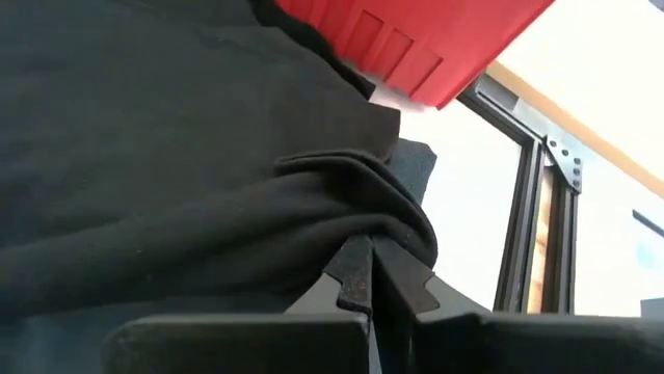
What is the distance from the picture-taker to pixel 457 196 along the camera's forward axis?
336mm

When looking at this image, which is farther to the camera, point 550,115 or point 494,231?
point 550,115

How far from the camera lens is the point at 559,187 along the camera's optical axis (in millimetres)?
400

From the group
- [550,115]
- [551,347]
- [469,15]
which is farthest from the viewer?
[550,115]

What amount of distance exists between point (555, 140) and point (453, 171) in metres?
0.18

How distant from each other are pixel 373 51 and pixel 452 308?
0.31 metres

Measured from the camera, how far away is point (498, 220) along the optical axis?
1.120 ft

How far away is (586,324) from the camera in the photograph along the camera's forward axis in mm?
34

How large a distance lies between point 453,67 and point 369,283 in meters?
0.30

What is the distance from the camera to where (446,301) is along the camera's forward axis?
6.2cm

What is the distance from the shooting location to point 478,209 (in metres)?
0.34

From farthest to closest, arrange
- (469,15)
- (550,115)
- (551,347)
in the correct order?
(550,115)
(469,15)
(551,347)

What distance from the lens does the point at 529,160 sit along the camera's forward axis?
15.74 inches

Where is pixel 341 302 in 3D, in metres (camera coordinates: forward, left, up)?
(0.062, -0.002, -0.021)

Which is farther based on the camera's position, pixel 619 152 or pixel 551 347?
pixel 619 152

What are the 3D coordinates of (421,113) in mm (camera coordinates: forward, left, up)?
(374, -100, 82)

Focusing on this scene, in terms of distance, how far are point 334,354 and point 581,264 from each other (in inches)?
16.40

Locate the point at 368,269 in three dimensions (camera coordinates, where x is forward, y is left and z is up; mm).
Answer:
(77, -8, -19)

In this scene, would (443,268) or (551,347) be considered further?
(443,268)

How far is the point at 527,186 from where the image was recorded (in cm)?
37.3

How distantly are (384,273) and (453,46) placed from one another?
0.28 meters

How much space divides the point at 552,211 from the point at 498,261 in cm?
11.8

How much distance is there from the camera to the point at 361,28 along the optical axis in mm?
316
